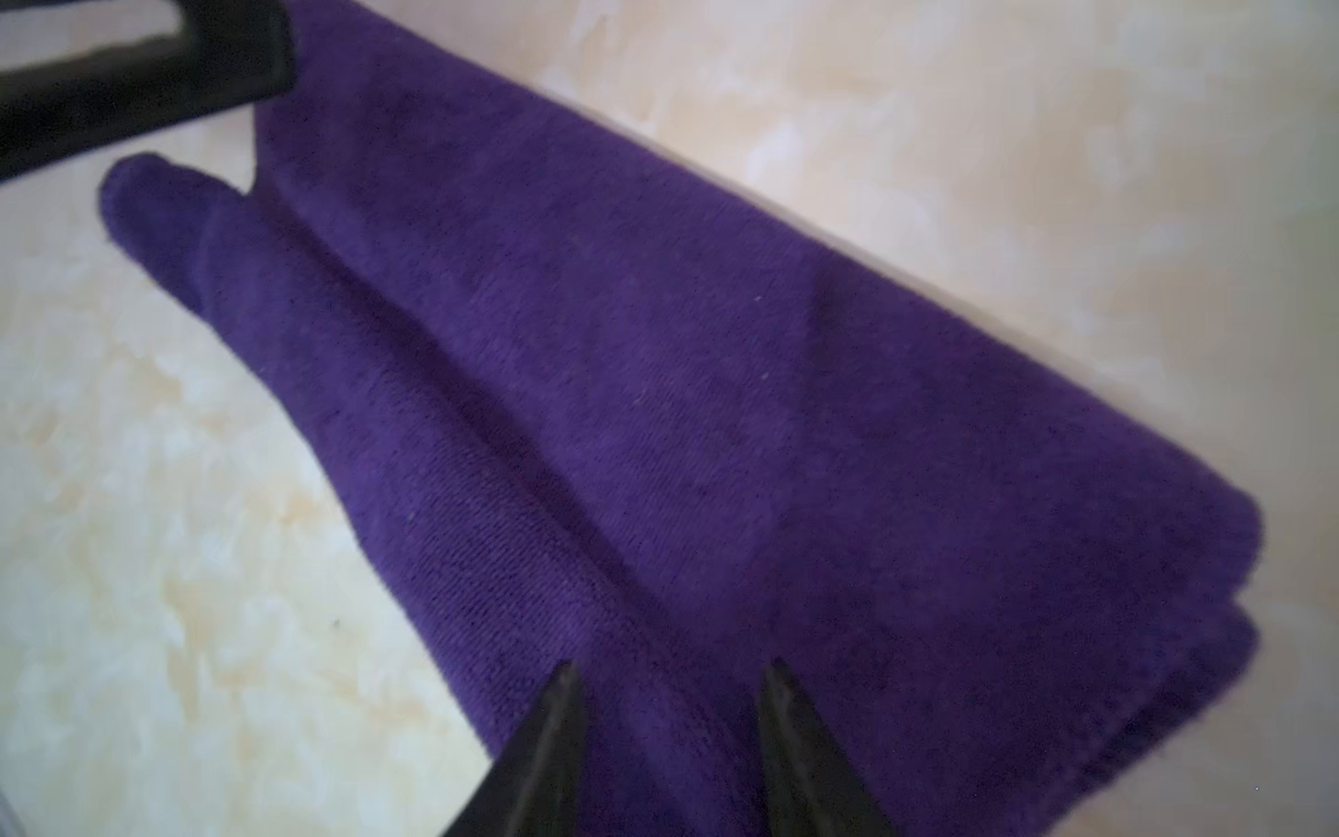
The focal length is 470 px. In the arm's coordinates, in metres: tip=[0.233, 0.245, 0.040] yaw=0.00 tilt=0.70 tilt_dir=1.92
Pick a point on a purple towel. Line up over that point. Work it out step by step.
Purple towel: pixel (676, 457)
Where the gripper would land: (667, 678)
Offset right in the picture ≈ 0.001 m
Offset up in the picture ≈ 0.045 m
Picture right, in the arm's axes = (cos(yaw), sin(yaw)) = (cos(0.00), sin(0.00)) = (1.000, 0.000)
Picture up, in the arm's axes = (-sin(yaw), cos(yaw)) = (0.000, 1.000)
Move = offset right * picture right + offset up * picture up = 0.001 * (1.000, 0.000) + 0.045 * (0.000, 1.000) = (0.001, 0.045) m
New position = tip + move = (0.233, 0.245) + (0.001, 0.045) = (0.234, 0.290) m
Length of the move = sqrt(0.001^2 + 0.045^2) = 0.045 m
Lined up before moving (within 0.02 m)? 0.045 >= 0.02, so no
